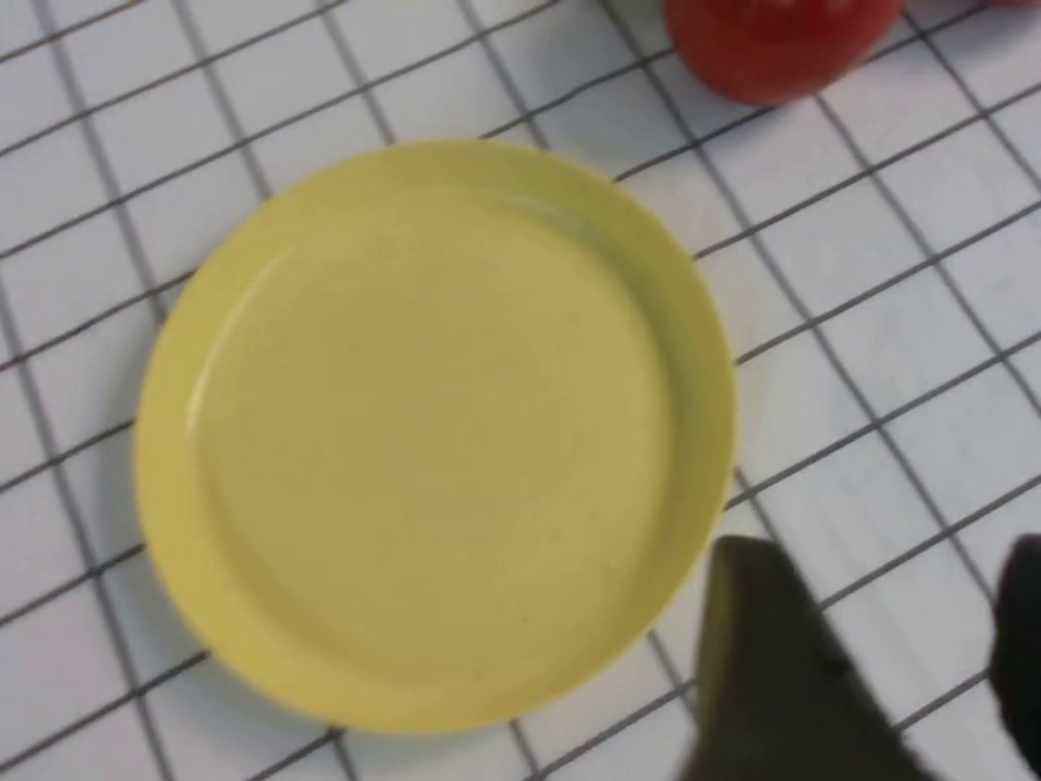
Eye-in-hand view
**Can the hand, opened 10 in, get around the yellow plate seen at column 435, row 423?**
yes

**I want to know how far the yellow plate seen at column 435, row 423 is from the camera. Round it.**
About 33 cm.

